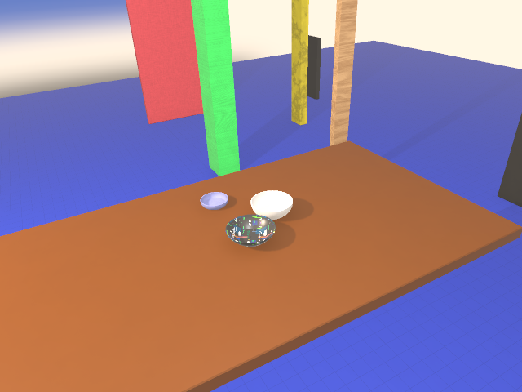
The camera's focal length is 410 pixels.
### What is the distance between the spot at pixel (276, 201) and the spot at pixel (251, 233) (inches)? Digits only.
6

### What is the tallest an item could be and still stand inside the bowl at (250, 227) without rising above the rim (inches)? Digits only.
1

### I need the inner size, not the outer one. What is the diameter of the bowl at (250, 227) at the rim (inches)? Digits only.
4

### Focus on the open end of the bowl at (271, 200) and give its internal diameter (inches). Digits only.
4

